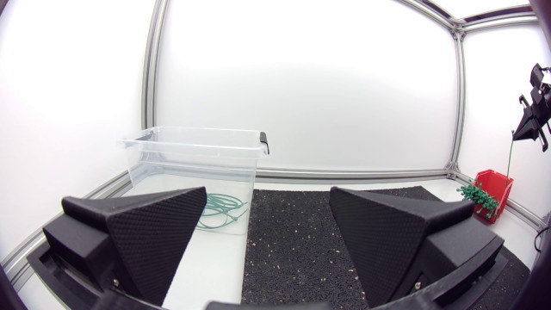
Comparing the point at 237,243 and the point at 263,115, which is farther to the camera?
the point at 263,115

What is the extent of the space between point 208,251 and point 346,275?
0.224 metres

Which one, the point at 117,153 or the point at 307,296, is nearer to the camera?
the point at 307,296

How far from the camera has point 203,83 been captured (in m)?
0.585

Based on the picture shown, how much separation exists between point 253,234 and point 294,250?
0.266ft

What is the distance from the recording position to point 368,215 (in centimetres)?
6.5

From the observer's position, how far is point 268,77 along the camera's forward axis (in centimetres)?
58.7

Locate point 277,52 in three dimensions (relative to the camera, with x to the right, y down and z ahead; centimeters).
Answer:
(3.3, -27.6, 57.2)

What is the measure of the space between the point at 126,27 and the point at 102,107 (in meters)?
0.246

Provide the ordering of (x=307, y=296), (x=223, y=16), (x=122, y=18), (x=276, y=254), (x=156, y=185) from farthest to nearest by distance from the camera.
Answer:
(x=223, y=16), (x=122, y=18), (x=156, y=185), (x=276, y=254), (x=307, y=296)

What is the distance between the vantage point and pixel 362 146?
2.103 ft

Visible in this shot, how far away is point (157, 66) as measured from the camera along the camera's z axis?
21.72 inches

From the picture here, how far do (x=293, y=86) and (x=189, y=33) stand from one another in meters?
0.393

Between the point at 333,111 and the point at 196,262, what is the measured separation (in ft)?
1.869

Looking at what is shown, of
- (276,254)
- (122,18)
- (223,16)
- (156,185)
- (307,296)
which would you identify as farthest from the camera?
(223,16)

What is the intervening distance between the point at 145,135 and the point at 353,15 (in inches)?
29.50

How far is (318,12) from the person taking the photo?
54.3cm

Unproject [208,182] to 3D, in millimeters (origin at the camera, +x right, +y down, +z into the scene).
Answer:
(-96, 68, 305)

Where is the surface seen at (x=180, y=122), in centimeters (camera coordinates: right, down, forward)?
(-29.1, -5.9, 60.7)

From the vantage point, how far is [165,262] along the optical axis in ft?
0.198

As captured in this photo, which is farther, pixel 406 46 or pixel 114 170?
pixel 406 46

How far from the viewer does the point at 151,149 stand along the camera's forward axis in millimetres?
281

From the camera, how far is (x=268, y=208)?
0.422 m
